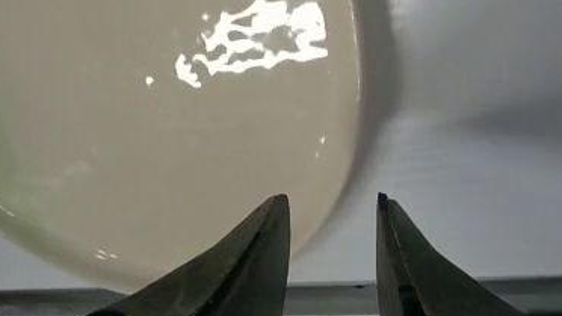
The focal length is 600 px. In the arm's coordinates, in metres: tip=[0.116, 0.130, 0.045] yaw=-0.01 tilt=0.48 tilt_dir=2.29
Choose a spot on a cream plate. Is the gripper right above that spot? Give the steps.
Cream plate: pixel (106, 30)
Going straight down, the gripper lands at: (373, 147)
Gap right in the image: about -0.088 m
Gap up in the image: about 0.027 m
Image right, in the arm's axes = (cos(yaw), sin(yaw)) = (cos(-0.01), sin(-0.01)) = (1.000, -0.010)
Image up, in the arm's axes = (-sin(yaw), cos(yaw)) = (0.010, 1.000)
Move = gap right * image right + gap up * image up = -0.088 * (1.000, -0.010) + 0.027 * (0.010, 1.000) = (-0.088, 0.028) m
Target = tip + move = (0.116, 0.130) + (-0.088, 0.028) = (0.028, 0.158) m
Distance to move = sqrt((-0.088)^2 + 0.028^2) = 0.092 m
Lined up (within 0.02 m)? 0.092 >= 0.02, so no
